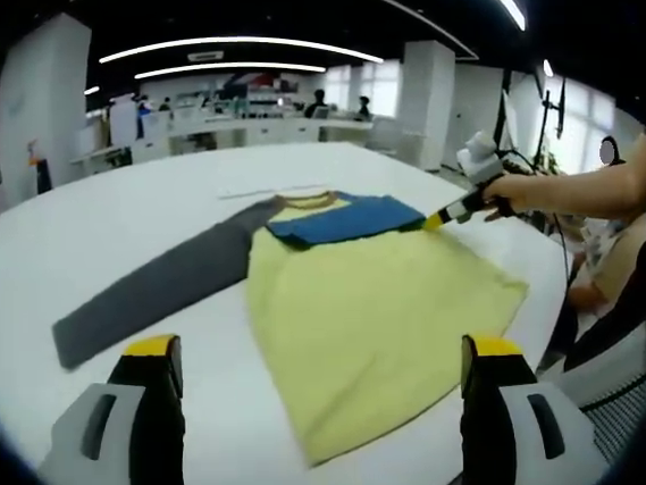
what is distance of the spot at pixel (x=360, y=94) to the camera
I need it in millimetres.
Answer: Its depth is about 5435 mm.
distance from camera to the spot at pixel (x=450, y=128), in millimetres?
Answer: 4298 mm from the camera.
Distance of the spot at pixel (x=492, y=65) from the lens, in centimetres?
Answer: Its depth is about 289.4 cm.
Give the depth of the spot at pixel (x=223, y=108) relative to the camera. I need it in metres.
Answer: 5.059 m.
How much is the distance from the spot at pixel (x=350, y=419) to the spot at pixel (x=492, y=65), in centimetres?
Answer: ~567.0 cm
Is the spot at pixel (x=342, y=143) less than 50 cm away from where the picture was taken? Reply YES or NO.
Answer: NO
